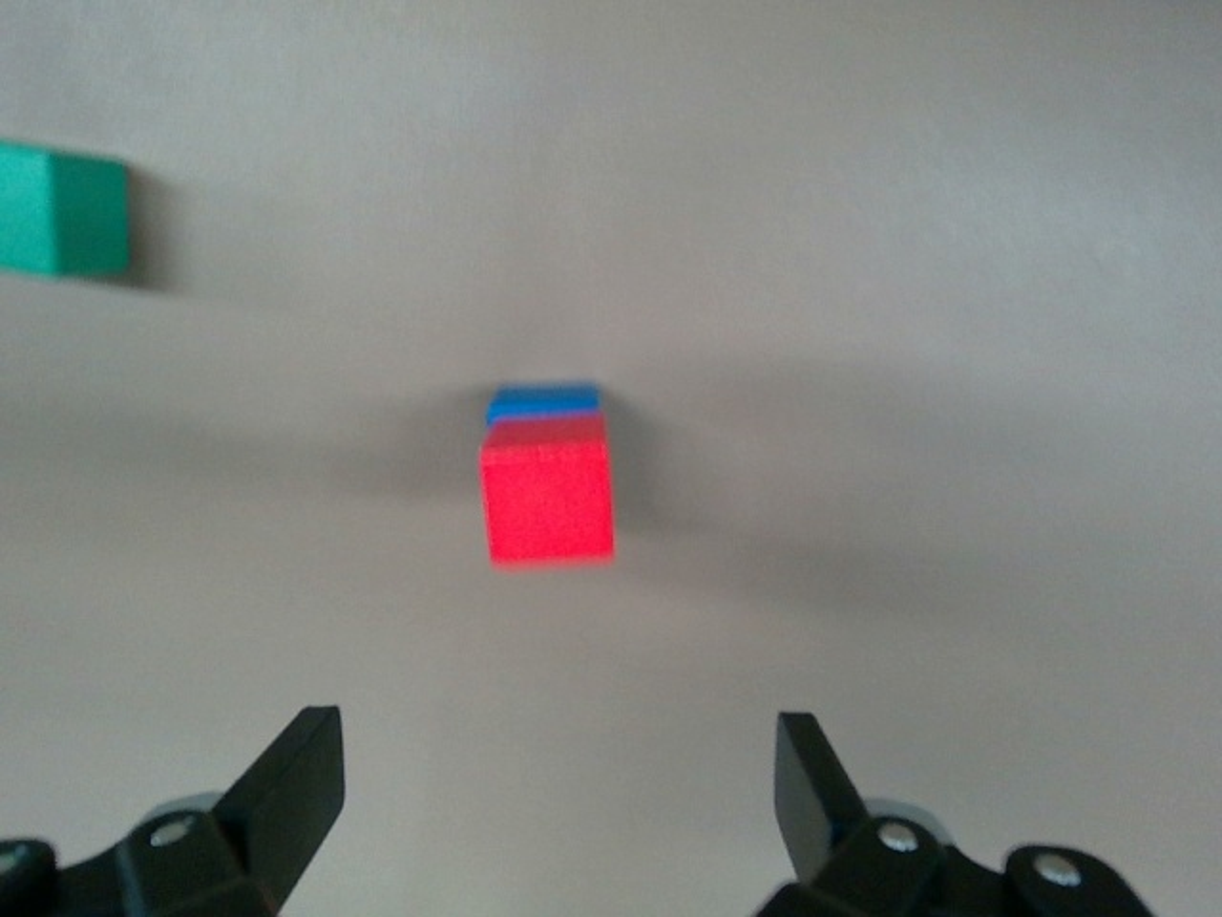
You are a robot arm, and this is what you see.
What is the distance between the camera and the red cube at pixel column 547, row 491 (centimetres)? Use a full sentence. The z-distance from the camera to the red cube at pixel column 547, row 491 is 28.6 cm.
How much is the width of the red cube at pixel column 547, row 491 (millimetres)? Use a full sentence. The real-world width of the red cube at pixel column 547, row 491 is close to 49 mm.
